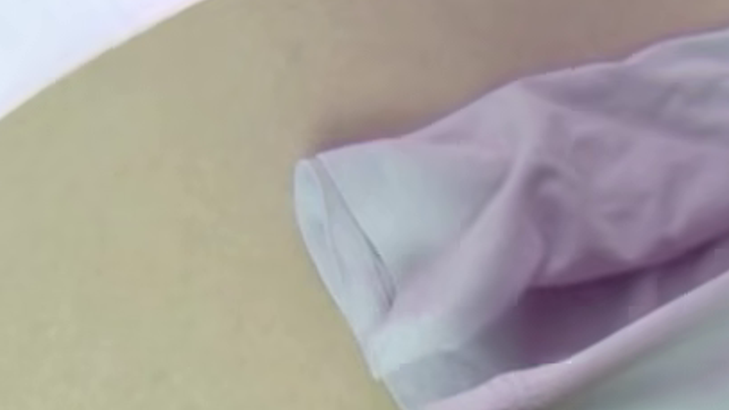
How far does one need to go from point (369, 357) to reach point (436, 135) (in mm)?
105

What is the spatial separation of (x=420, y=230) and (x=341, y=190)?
0.04 m

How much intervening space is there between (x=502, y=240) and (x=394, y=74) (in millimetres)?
126

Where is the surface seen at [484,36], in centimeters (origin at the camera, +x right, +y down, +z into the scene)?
(5.9, -8.7, 30.6)

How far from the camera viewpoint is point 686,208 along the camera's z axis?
0.721 ft

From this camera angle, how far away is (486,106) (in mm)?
283

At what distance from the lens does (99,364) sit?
271 mm

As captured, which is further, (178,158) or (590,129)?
(178,158)

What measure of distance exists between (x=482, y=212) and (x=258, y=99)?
14.3cm

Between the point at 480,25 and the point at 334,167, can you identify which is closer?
the point at 334,167

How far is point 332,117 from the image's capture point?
299 mm

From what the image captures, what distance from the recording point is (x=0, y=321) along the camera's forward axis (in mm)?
287

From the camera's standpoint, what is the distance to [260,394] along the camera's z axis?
0.840 feet

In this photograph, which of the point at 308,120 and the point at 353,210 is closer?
the point at 353,210

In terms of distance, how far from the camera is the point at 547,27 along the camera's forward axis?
304 mm

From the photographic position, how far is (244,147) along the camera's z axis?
0.983ft

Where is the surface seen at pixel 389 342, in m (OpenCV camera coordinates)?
(0.009, 0.053, 0.237)

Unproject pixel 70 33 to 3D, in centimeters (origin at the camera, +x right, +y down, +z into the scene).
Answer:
(-17.1, -10.1, 31.9)

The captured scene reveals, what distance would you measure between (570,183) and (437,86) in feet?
0.33

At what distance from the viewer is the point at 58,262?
293mm

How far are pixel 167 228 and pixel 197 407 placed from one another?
0.283ft
